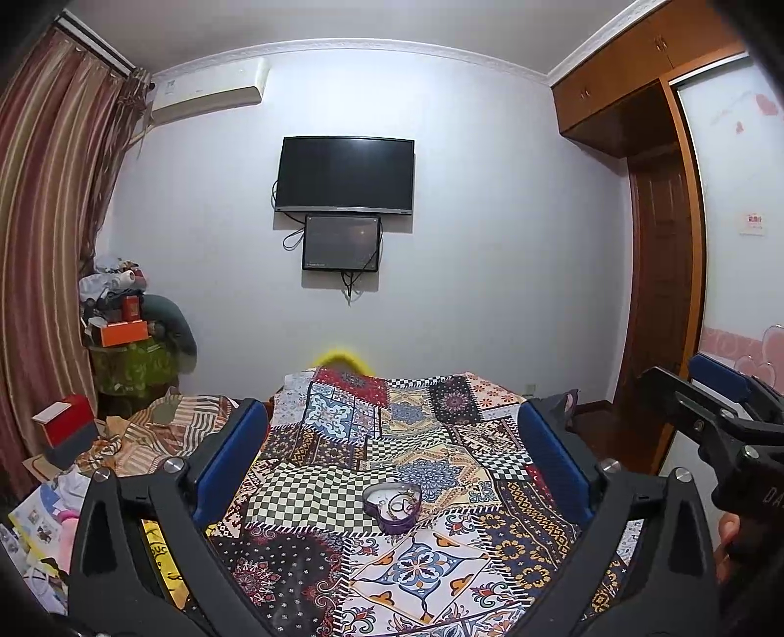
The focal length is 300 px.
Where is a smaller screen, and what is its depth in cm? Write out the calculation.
Position in the image: (342, 243)
Edges: (303, 242), (378, 243)
Apparent size = √((378 - 303)² + (243 - 242)²) = 75 px
Real size ≈ 39.1 cm
Depth = focal length · real size / apparent size = 300 · 39.1 / 75 = 156.4 cm
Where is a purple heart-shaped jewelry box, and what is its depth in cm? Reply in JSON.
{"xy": [393, 506], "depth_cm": 42.3}
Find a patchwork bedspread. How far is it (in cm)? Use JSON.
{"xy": [421, 569], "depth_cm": 27.6}
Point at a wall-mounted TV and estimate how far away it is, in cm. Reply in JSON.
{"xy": [344, 175], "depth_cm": 145.7}
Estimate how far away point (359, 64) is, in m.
1.408
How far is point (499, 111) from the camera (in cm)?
154.9
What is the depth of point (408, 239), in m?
1.613
